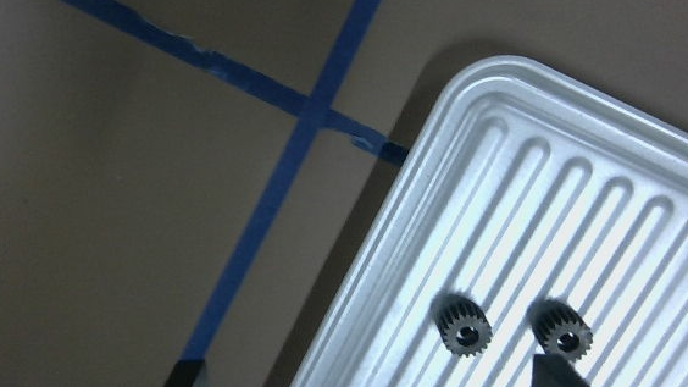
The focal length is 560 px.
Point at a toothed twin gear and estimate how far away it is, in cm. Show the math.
Pixel: (464, 327)
Edges: (443, 308), (483, 348)
Apparent span = √((483 - 443)² + (348 - 308)²) = 57 px
Actual span ≈ 2.4 cm
Distance from the camera = focal length × actual span / apparent span = 560 × 2.4 / 57 = 23.6 cm
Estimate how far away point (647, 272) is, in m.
0.248
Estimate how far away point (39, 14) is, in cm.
23.4
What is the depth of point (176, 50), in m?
0.234
